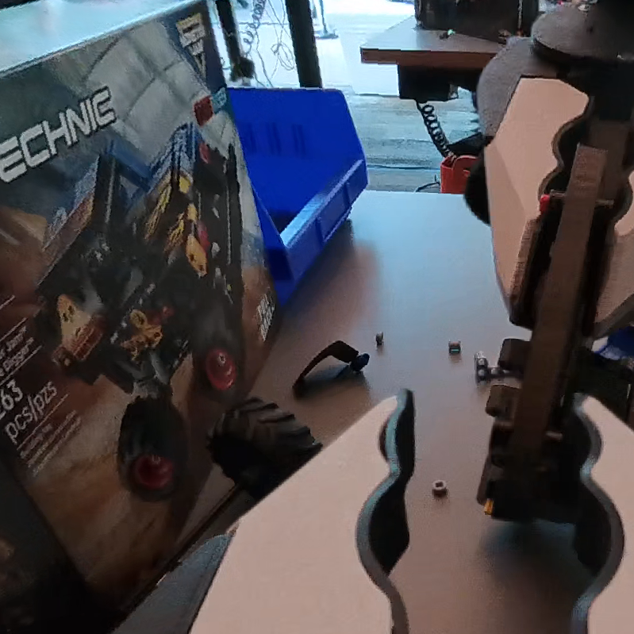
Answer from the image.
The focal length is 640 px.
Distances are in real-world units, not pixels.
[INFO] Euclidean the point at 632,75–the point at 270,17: 4.283 m
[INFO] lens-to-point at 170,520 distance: 0.314 m
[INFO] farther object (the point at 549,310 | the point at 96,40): the point at 96,40
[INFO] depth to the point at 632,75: 0.217 m
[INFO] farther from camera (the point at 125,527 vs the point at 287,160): the point at 287,160
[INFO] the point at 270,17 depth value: 4.220 m
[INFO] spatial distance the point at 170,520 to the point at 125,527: 0.037 m
